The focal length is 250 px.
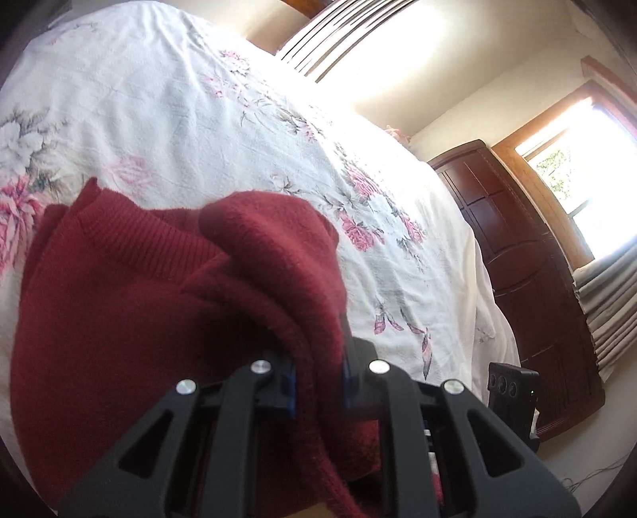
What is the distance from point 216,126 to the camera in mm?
367

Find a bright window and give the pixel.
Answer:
[589, 152]

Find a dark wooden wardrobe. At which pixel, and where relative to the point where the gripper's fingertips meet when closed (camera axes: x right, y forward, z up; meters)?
[530,259], offset (1.042, 0.745, 0.048)

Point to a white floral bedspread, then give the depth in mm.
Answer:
[199,120], 345 mm

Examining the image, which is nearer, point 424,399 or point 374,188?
point 424,399

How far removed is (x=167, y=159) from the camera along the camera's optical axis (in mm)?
264

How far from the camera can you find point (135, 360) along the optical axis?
120 millimetres

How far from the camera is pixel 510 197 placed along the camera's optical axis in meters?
1.037

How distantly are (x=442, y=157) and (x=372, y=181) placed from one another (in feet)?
3.448

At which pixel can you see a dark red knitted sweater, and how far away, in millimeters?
(120, 319), 127 millimeters

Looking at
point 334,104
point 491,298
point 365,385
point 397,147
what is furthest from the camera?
point 397,147

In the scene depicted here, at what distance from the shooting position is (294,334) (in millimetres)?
88

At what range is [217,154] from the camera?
13.17 inches

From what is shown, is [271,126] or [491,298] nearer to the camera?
[271,126]

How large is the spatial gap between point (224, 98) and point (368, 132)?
79.3cm

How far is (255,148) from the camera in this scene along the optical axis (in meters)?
0.415

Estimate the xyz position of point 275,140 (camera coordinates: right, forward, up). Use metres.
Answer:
(-0.096, 0.475, 0.264)

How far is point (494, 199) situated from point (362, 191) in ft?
3.324

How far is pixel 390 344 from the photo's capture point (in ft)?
1.179

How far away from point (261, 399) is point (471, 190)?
1.539m

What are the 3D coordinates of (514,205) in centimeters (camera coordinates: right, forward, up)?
(108.1, 100.6, 31.2)
